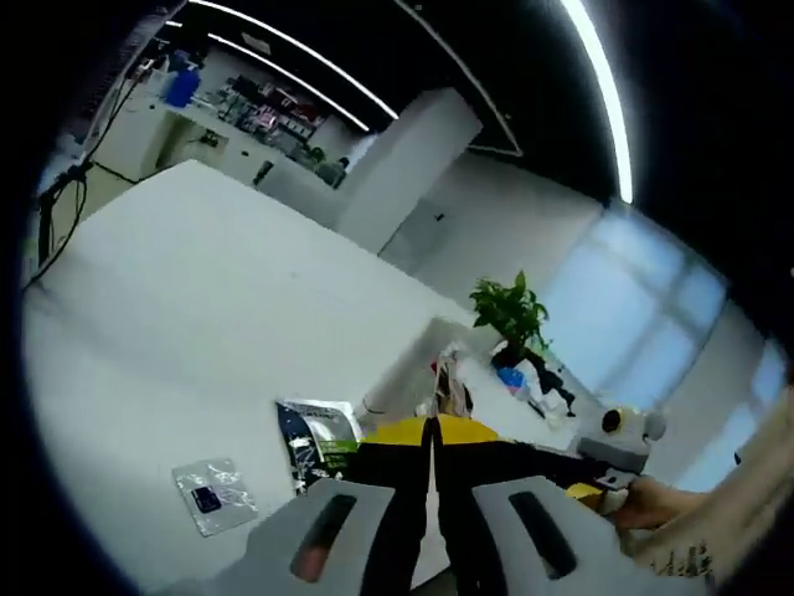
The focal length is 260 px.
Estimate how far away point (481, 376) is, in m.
0.87
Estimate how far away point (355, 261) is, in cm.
95.8
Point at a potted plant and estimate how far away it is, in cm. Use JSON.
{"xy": [514, 311], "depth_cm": 105.7}
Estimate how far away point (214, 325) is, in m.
0.26
